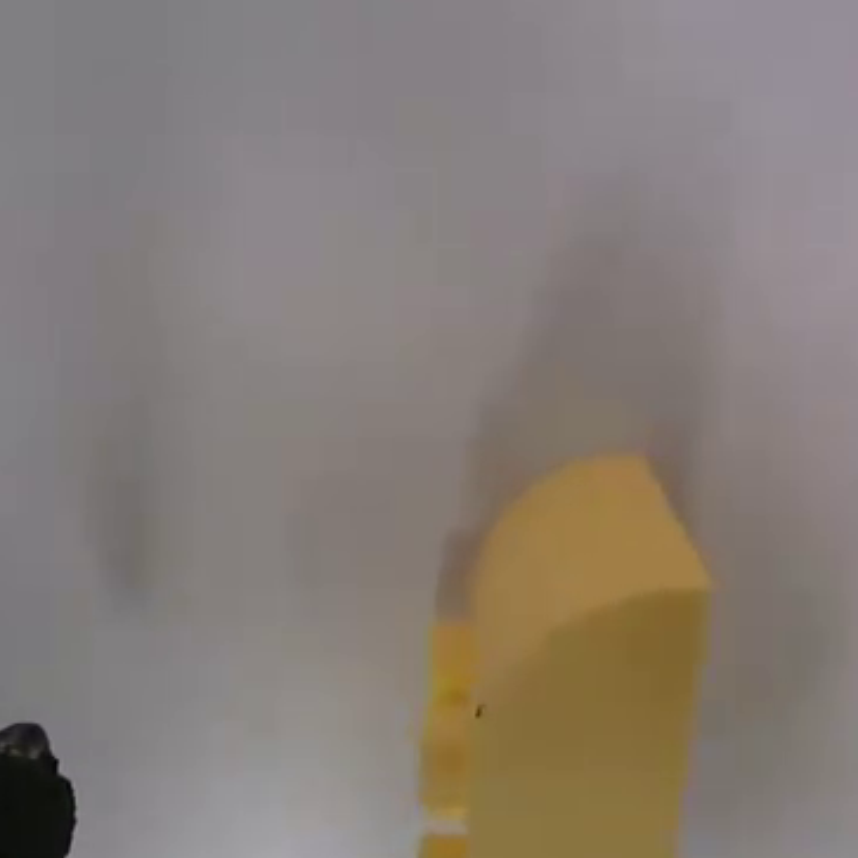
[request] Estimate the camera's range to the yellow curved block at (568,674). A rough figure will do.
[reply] ~3 inches
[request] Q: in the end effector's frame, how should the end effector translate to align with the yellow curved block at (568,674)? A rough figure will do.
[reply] 0 inches right; 1 inch up
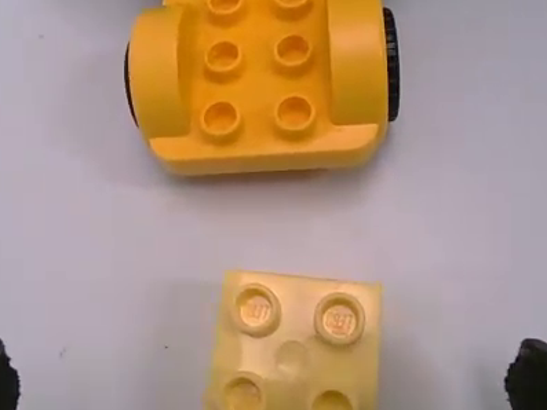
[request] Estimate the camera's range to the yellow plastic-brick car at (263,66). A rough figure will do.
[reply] ~5 inches
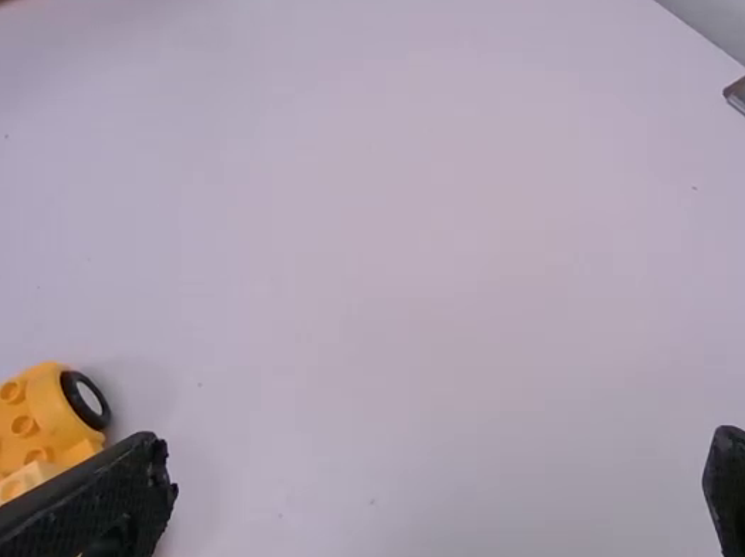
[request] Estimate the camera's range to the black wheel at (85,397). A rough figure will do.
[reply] ~9 inches
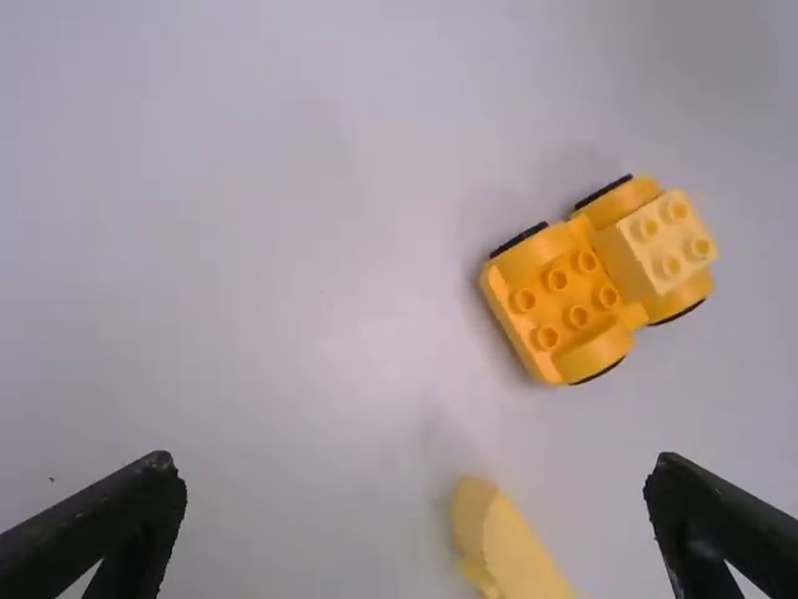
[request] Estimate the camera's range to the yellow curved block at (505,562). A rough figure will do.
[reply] ~6 inches
